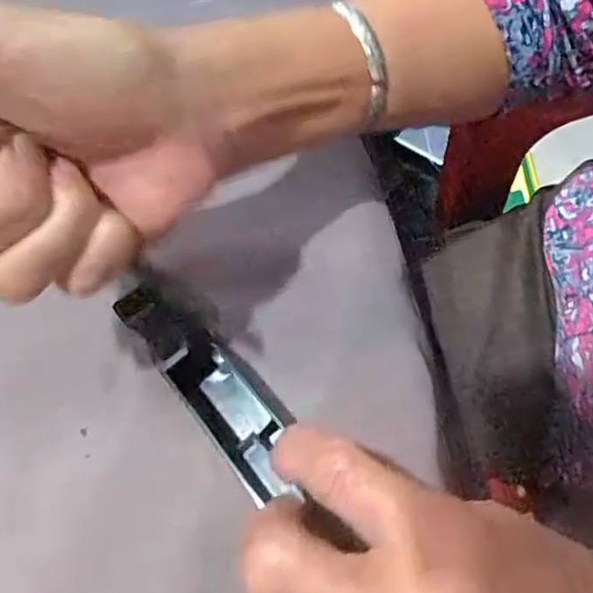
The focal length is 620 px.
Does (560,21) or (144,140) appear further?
(560,21)

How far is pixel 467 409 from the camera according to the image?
36.5cm

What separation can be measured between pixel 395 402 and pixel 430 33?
0.166 metres

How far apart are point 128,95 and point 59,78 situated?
0.74 inches

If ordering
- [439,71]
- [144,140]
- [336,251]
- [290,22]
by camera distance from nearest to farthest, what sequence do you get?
[144,140], [290,22], [439,71], [336,251]

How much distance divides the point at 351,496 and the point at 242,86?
0.137 metres

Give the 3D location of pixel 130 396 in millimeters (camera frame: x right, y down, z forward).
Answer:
(-70, 41, 291)

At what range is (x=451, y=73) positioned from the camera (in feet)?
0.877

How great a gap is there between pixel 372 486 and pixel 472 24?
0.652ft

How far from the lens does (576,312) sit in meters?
0.326

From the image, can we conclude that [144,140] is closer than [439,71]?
Yes

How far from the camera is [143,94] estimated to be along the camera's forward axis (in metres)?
0.186

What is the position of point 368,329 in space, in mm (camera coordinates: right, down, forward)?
(35, 14, 290)

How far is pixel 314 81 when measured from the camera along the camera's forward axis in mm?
228

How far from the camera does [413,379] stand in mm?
280

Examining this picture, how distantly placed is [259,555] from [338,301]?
132 mm

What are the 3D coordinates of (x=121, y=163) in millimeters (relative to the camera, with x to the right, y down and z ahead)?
(-55, -43, 201)

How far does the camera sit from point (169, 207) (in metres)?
0.213

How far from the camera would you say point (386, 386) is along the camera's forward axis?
11.05 inches

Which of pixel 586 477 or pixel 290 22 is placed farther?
pixel 586 477

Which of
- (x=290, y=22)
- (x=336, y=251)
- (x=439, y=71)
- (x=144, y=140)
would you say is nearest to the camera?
(x=144, y=140)

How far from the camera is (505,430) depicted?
0.352 metres

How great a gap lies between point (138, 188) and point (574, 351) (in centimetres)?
23.9
